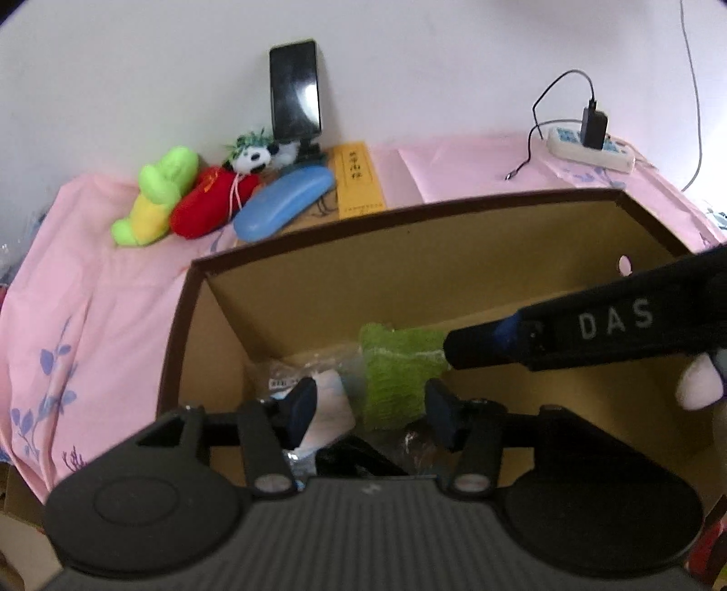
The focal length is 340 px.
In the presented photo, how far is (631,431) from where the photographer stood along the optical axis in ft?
0.597

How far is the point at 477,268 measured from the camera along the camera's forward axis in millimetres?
236

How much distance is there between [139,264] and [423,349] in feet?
1.300

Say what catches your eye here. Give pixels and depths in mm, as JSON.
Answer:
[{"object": "green knitted cloth", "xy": [395, 363], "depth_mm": 195}, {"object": "open cardboard box", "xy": [410, 214], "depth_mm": 196}, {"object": "yellow book", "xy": [358, 181], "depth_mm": 431}, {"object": "green-yellow plush", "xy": [156, 195], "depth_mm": 365}, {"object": "blue case", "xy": [284, 202], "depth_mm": 365}, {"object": "red plush", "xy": [209, 204], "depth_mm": 398}]

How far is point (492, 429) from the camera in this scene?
0.083 meters

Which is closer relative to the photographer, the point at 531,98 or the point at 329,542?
the point at 329,542

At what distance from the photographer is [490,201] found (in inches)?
7.94

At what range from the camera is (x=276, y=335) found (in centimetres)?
23.2

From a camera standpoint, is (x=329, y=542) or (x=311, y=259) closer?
(x=329, y=542)

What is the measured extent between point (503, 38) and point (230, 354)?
0.596 meters

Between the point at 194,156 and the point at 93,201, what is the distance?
0.213 m

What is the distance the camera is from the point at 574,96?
1.564 feet

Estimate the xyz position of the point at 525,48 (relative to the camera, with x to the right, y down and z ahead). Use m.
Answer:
(0.257, -0.434, 0.414)

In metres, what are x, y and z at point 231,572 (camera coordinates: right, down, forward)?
(-0.021, 0.040, 0.035)

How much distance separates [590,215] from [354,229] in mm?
185

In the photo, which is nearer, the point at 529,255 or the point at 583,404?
the point at 583,404

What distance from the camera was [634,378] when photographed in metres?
0.211

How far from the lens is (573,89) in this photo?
467 millimetres
